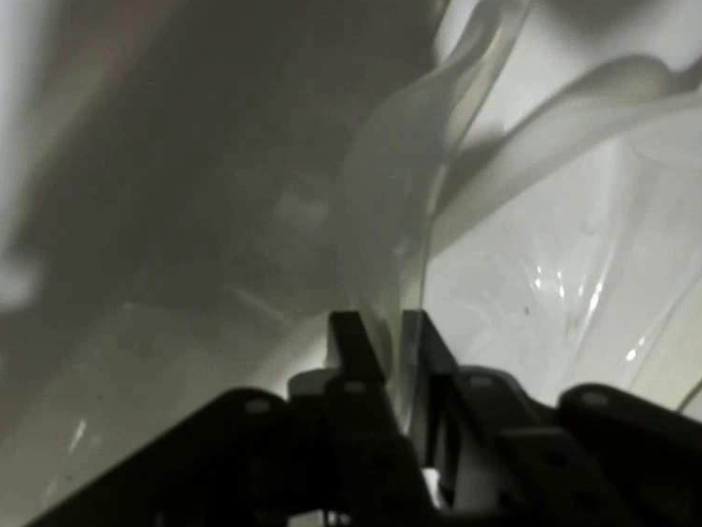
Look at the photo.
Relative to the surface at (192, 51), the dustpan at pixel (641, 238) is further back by 0.23 meters.
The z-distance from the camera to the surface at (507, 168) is 0.27 meters.
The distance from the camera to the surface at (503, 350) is 0.33 meters.
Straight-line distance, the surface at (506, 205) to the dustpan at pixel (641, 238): 0.14 meters.
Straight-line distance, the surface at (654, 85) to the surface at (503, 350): 0.14 meters.
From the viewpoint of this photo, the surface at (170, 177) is 0.16 meters away.
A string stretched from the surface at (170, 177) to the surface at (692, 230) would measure 0.32 meters.
